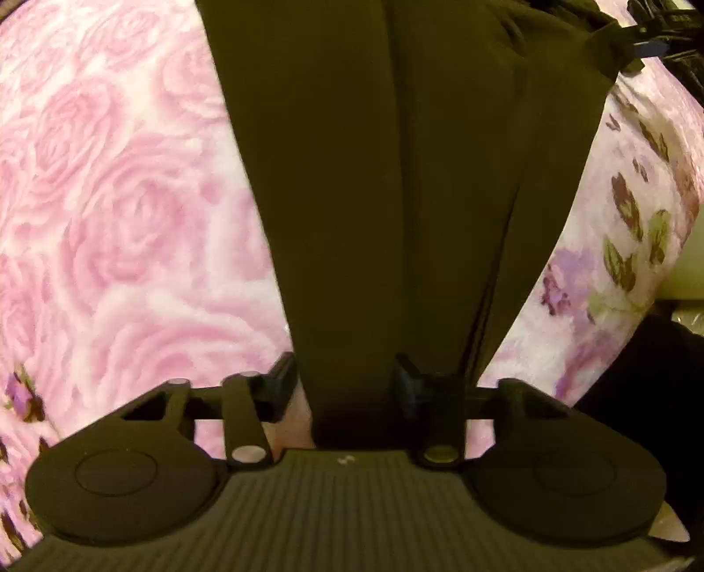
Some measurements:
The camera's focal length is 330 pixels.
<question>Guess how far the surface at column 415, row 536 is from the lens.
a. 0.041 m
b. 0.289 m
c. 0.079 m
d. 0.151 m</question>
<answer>a</answer>
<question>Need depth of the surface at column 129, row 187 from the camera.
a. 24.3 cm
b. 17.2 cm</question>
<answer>b</answer>
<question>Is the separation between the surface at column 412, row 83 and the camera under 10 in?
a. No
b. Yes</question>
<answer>b</answer>
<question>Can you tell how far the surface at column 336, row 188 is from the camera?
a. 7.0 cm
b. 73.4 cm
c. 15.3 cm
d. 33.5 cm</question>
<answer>c</answer>
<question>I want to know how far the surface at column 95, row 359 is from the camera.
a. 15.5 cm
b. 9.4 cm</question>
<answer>a</answer>
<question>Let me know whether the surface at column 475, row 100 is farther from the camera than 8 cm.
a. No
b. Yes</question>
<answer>b</answer>
